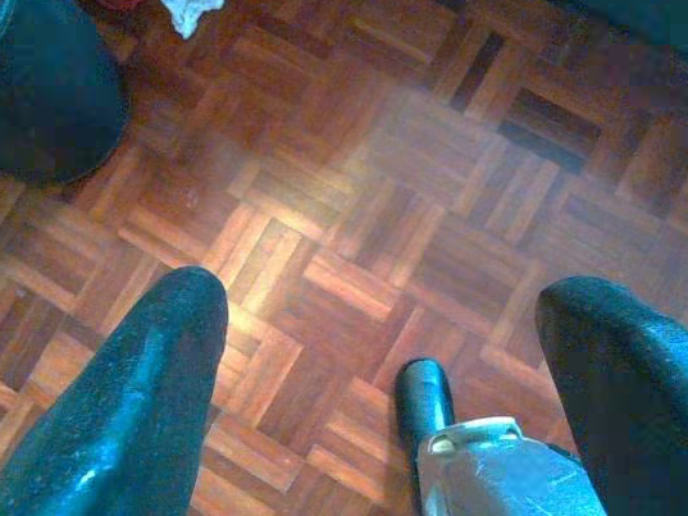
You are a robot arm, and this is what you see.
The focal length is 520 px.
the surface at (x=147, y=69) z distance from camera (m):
0.725
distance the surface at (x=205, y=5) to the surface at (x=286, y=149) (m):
0.235
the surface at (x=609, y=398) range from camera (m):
0.077
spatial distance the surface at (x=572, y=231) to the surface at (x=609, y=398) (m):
0.649
